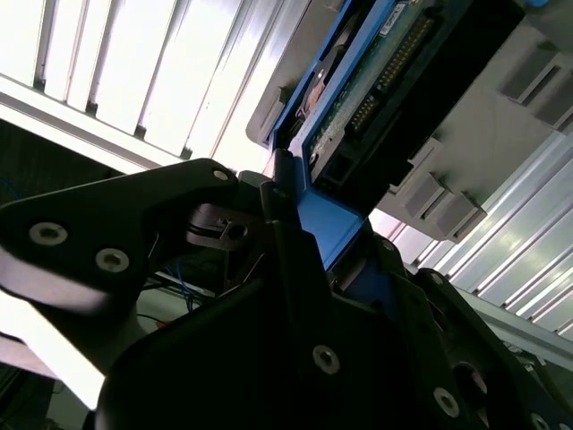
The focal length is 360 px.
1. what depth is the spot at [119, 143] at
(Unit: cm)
29.2cm
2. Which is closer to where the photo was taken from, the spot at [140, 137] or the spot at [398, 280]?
the spot at [398, 280]
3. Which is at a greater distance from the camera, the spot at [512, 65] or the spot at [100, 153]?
the spot at [100, 153]
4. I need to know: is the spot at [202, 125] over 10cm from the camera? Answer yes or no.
yes
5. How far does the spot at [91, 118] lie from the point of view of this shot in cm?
28.1cm
